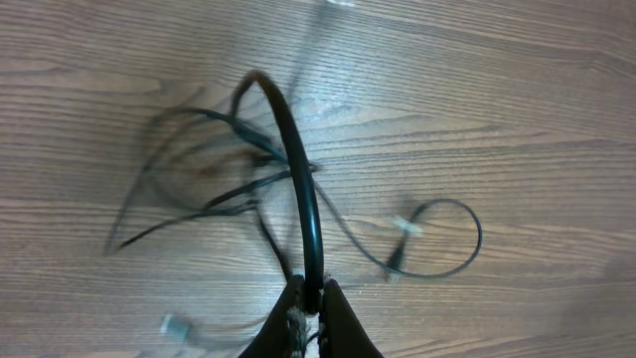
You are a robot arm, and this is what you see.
> How far does the camera sit from the surface at (x=175, y=268) (centimeters)? Answer in JSON.
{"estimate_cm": 33.7}
> Need depth of the surface at (x=38, y=184) from the camera. (in centimeters) Answer in JSON.
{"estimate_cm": 29.7}
> If I'm looking through this camera, how far away is the surface at (x=49, y=220) (centimeters)? Answer in JSON.
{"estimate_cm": 30.4}
> The surface at (x=531, y=102) is how far from the camera (centimeters)? Answer in JSON.
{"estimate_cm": 38.1}
> From where the camera is, is the surface at (x=546, y=287) the more distant one compared to the surface at (x=375, y=75)? Answer in JSON.
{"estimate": true}
> How far into the scene is the surface at (x=539, y=73), counting from the camera (centimeters)? Answer in JSON.
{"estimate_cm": 37.6}
> What's the 3D distance the surface at (x=546, y=287) to the surface at (x=539, y=73) (centimeters)? Answer in JSON.
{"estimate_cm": 28.9}
> Tell me the distance between the surface at (x=531, y=102) and the surface at (x=38, y=184). (in centimeters) Answer in JSON.
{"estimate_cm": 52.9}
